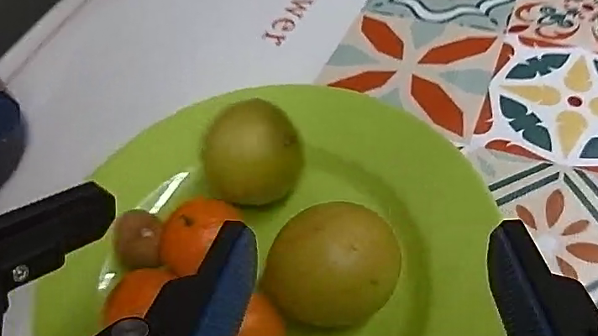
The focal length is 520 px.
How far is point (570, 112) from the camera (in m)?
0.269
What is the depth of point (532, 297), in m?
0.089
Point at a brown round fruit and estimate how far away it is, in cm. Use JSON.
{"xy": [333, 262], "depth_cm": 17.5}
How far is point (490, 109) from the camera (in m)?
0.277
